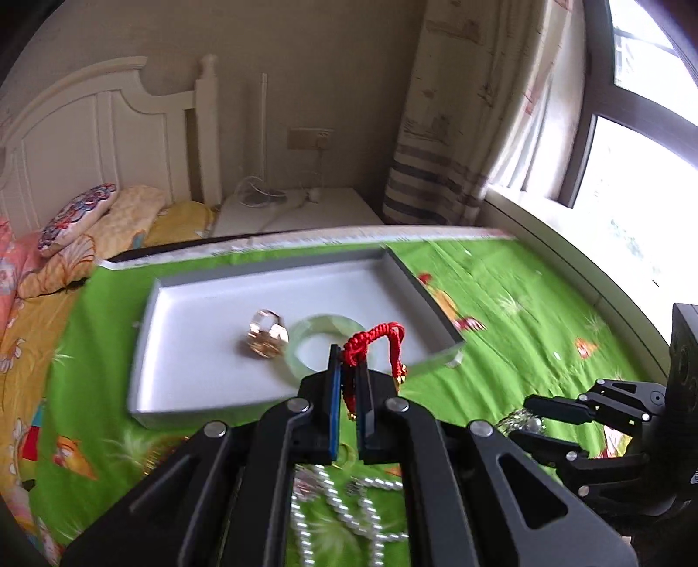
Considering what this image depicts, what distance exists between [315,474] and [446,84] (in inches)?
34.96

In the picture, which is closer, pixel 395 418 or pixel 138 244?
pixel 395 418

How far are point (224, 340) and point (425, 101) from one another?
31.27 inches

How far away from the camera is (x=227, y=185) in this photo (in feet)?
2.940

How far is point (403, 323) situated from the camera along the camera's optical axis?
0.916 ft

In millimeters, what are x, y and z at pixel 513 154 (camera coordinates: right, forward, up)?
(433, 543, 347)

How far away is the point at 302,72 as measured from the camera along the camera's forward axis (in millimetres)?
714

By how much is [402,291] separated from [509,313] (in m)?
0.153

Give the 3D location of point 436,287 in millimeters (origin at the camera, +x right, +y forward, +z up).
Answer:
(116, 337, 0)

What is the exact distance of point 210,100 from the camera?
65.3 cm

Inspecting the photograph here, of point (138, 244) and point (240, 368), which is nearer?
point (240, 368)

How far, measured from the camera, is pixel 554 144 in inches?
22.07

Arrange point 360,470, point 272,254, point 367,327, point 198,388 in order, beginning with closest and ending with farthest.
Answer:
point 360,470
point 198,388
point 367,327
point 272,254

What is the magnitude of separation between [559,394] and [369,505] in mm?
229

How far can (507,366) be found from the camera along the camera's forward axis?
241 millimetres

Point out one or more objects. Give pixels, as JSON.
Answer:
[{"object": "gold ring", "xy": [265, 337]}, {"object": "red cord bracelet", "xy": [377, 333]}, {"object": "pale green bangle", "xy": [306, 333]}]

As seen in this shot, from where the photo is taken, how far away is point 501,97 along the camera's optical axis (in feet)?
1.365

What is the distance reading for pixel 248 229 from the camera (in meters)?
0.707
